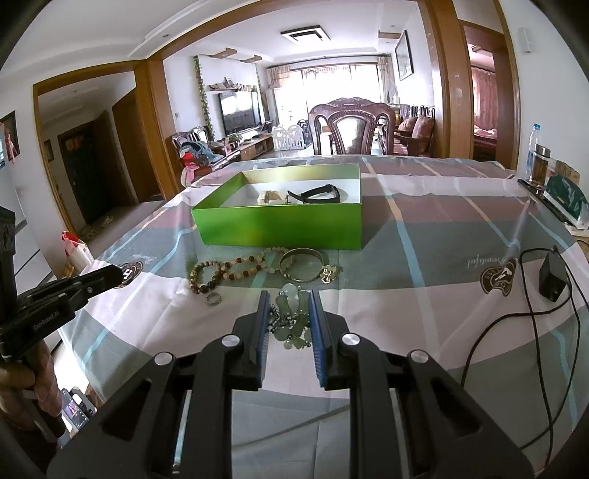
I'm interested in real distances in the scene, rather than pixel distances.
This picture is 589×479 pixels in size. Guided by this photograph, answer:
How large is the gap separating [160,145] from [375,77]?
503.6cm

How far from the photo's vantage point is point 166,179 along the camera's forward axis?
3007 mm

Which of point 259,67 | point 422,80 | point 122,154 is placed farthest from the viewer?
point 259,67

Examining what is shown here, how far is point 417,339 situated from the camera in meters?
0.18

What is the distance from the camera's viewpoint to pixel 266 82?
16.459ft

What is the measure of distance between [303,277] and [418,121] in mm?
2935

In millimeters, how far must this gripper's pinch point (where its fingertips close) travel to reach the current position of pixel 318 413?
109

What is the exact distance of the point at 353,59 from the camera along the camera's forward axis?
414.9cm

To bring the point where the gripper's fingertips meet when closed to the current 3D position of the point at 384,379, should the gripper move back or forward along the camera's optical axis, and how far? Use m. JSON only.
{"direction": "back", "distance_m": 0.076}

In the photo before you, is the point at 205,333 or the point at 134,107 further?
the point at 134,107

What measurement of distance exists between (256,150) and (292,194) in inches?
168.86

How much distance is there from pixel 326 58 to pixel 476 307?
6.23 m

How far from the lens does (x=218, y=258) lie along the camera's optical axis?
35.4cm

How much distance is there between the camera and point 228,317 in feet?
0.82

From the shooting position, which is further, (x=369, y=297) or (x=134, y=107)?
(x=134, y=107)

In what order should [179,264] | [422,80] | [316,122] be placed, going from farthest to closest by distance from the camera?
1. [422,80]
2. [316,122]
3. [179,264]

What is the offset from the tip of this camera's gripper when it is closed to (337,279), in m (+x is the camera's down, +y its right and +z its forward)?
(0.013, 0.056, 0.148)

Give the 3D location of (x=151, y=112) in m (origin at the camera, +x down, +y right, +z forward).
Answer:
(-1.828, -2.011, 2.418)

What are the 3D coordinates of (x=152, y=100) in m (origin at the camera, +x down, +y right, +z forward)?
(-1.976, -1.974, 2.319)

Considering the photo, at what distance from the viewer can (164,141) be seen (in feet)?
8.88

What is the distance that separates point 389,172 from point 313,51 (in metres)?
5.64

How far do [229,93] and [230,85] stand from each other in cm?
18.3

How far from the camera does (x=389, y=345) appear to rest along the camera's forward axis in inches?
7.40

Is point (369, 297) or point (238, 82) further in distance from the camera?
point (238, 82)

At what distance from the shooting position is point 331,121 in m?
1.03

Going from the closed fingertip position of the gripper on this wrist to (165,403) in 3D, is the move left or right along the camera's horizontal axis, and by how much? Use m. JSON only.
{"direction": "left", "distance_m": 0.036}

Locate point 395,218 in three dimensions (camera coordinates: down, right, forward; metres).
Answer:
(-0.038, 0.187, 0.375)
